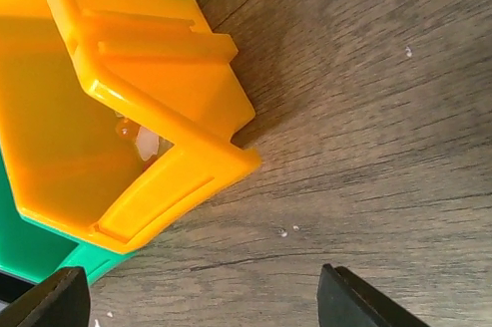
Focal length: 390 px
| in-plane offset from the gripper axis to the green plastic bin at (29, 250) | left: 135 millimetres; down: 130 millimetres |
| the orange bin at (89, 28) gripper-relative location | left: 38 millimetres; up: 53 millimetres; forward: 60 millimetres |
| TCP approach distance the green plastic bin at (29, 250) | 168 millimetres |
